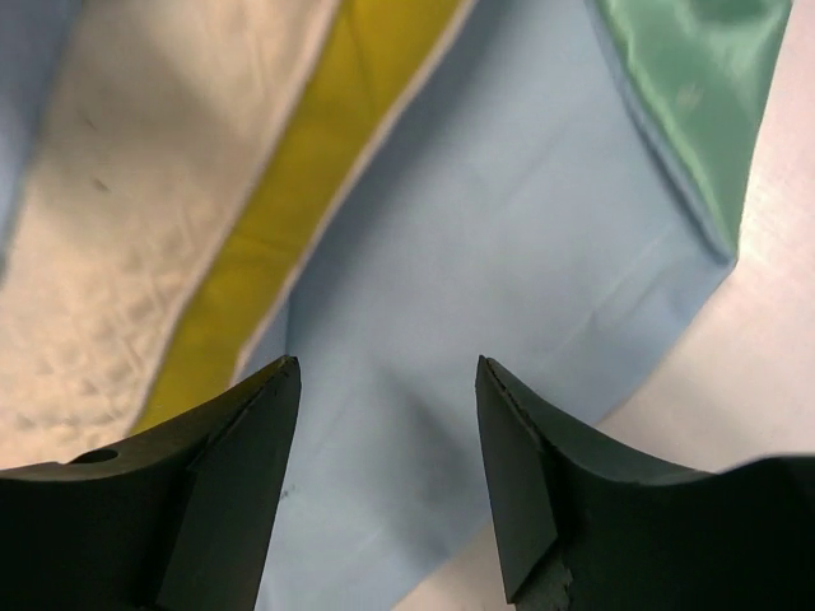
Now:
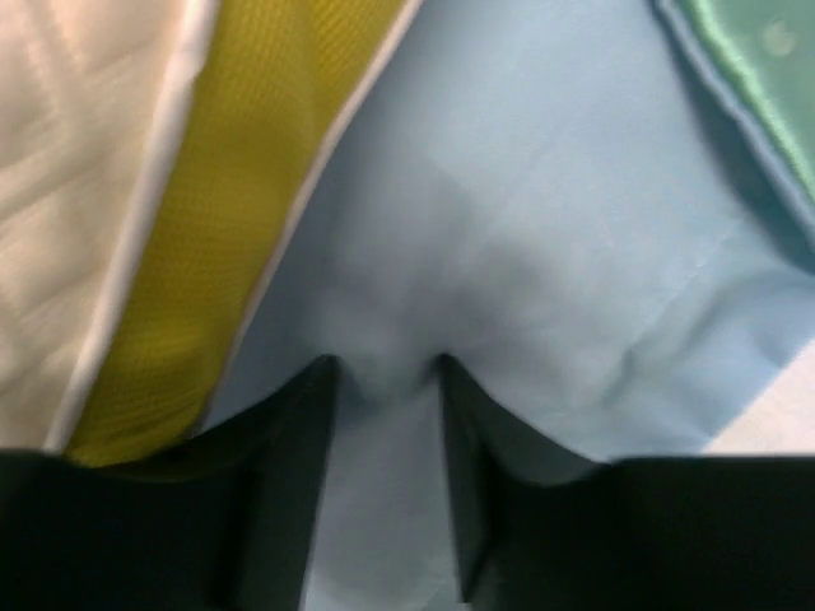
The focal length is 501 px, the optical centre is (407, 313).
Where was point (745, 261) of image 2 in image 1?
[682, 252]
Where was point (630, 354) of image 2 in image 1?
[595, 315]
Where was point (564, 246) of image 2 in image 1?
[550, 229]
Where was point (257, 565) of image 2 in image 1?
on the gripper
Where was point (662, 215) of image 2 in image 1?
[620, 214]
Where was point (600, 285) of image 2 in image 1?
[573, 259]
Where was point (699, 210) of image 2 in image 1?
[647, 212]
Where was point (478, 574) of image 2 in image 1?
on the gripper
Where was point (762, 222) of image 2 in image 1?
[695, 224]
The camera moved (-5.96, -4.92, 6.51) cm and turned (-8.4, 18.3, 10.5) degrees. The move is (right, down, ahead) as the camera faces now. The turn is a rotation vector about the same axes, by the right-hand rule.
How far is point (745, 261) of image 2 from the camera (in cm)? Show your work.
Same point in image 1: (682, 252)
Lens distortion: small
Corrected for the turn = (682, 252) rotated by (8.4, -18.3, -10.5) degrees = (485, 154)
Parallax in x = 485 - 745 = -260 px
Pixels from centre = 485 - 407 = 78 px
Depth = (focal length × move right - pixels from centre × move ahead) / parallax = (501 × (-5.96) - 78 × 6.51) / (-260) = (-2985.96 - 507.78) / (-260) = -3493.74 / (-260) = 13.4 cm
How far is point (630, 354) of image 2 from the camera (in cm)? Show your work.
Same point in image 1: (595, 315)
Lens distortion: small
Corrected for the turn = (595, 315) rotated by (8.4, -18.3, -10.5) degrees = (420, 225)
Parallax in x = 420 - 630 = -210 px
Pixels from centre = 420 - 407 = 13 px
Depth = (focal length × move right - pixels from centre × move ahead) / parallax = (501 × (-5.96) - 13 × 6.51) / (-210) = (-2985.96 - 84.63) / (-210) = -3070.59 / (-210) = 14.6 cm
